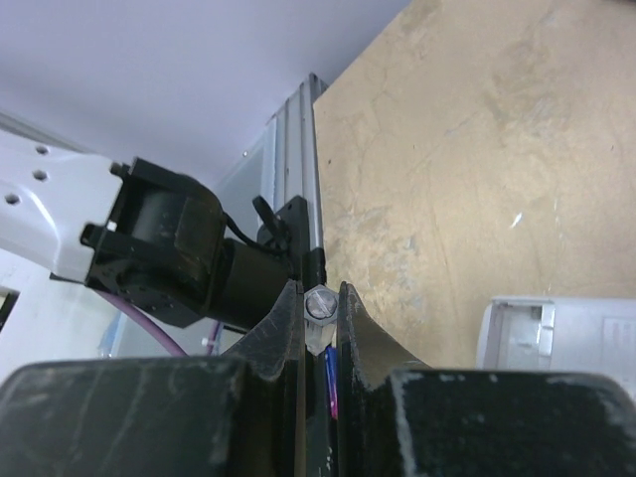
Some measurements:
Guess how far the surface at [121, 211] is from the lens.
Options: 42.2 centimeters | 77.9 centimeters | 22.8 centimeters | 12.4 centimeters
22.8 centimeters

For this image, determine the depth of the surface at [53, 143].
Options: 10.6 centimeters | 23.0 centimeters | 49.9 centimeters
49.9 centimeters

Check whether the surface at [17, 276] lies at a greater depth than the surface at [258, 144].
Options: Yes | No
Yes

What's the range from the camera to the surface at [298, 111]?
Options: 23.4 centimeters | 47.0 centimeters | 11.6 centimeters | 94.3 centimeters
47.0 centimeters

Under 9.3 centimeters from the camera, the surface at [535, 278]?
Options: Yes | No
No

